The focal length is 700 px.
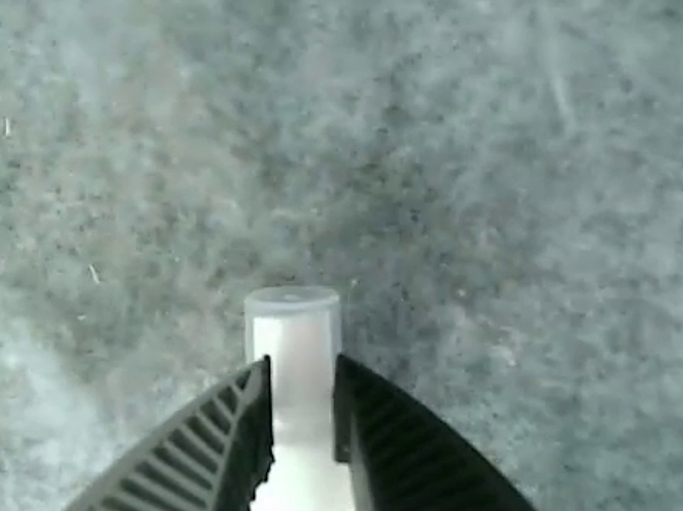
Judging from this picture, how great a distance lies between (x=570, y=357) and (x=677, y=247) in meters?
0.030

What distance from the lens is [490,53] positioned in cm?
13.8

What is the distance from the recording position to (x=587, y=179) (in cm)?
14.0

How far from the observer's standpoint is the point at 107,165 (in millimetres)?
152

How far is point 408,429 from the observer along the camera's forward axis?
0.109 m

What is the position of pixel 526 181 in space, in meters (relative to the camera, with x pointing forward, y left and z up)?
(0.142, -0.037, 0.015)

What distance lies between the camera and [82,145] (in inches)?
5.97

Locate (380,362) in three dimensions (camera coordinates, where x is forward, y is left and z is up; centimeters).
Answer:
(15.3, -0.9, -2.4)

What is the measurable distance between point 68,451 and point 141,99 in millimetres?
86

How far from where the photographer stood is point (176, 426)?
107 mm

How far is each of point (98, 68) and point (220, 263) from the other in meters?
0.047

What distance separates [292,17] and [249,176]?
0.032 meters

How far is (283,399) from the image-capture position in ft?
0.422

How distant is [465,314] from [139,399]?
7.8cm

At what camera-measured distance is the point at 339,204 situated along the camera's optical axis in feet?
0.482

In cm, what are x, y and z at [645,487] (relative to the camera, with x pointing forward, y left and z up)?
(15.0, -6.7, -5.1)

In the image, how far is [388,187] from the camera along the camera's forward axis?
145mm

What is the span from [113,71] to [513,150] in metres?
0.084
